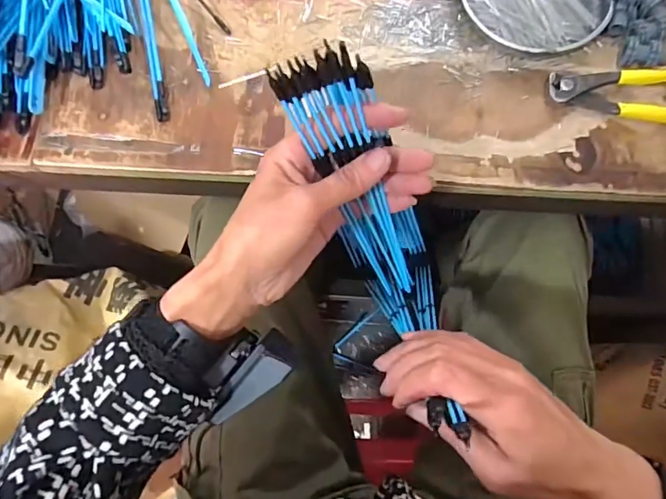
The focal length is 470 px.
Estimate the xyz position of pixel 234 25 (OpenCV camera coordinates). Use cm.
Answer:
(-8.9, -20.3, 43.0)

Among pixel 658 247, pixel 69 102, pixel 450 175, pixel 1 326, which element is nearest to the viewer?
pixel 450 175

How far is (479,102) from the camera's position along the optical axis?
1.308 feet

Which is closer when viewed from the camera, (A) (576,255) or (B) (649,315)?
(A) (576,255)

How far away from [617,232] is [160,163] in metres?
1.043

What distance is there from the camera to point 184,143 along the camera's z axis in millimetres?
397

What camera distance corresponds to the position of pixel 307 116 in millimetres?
277

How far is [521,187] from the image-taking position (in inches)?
14.73

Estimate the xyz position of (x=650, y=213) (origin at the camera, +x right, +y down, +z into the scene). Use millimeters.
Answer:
(682, -77, 982)

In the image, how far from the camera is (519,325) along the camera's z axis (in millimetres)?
416

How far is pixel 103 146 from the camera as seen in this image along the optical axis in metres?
0.402

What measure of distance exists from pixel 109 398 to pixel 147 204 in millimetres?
688

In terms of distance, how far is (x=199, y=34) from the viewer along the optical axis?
16.87 inches

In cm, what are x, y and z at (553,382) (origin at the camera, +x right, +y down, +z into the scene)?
(19.6, 11.8, 41.0)

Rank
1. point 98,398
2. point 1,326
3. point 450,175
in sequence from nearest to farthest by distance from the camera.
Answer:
point 98,398 → point 450,175 → point 1,326

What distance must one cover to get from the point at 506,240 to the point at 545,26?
19.3cm

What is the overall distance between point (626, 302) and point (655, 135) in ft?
2.715

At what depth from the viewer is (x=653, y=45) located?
381mm

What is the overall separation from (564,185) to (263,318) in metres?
0.280

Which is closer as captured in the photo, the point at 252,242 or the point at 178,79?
the point at 252,242

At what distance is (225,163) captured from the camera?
392 mm

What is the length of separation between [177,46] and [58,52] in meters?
0.096

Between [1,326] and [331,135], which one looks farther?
[1,326]
